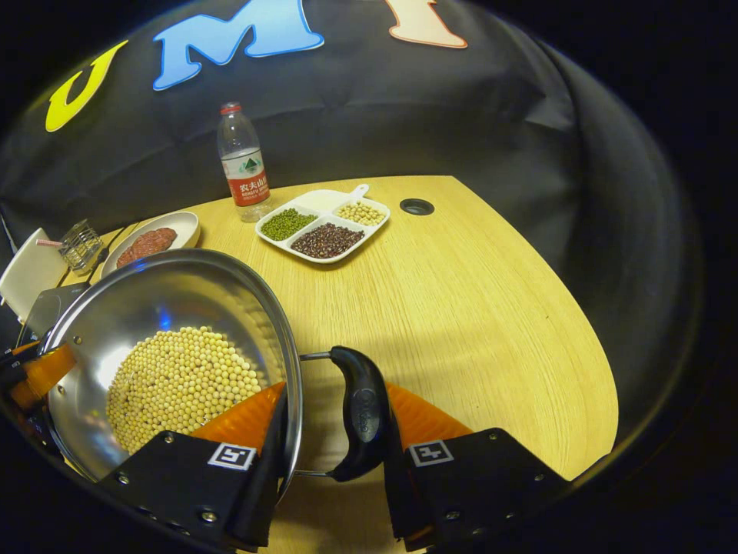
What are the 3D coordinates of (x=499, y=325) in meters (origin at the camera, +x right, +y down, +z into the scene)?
(0.127, 0.050, 0.210)

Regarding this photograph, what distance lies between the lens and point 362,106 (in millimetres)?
362

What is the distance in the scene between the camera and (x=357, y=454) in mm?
75

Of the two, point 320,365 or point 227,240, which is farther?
point 227,240

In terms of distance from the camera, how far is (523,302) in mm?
229

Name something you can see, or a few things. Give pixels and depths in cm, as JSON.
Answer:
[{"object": "pot", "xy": [156, 300], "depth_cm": 16.9}]

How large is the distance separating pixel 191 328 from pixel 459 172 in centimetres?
59.1

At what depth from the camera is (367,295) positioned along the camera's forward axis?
24.1 cm

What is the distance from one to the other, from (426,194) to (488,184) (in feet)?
0.764

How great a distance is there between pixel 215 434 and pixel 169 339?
17.0 cm

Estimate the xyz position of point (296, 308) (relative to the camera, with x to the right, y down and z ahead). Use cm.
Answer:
(-7.0, 3.5, 23.0)

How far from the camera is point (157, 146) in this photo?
0.302 meters

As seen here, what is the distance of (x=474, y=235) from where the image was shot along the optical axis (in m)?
0.320

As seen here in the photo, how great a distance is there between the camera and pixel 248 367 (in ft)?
0.533

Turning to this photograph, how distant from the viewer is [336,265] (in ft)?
0.907

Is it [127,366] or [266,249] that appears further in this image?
[266,249]

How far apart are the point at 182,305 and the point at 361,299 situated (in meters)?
0.174

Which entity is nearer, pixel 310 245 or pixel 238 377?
pixel 238 377
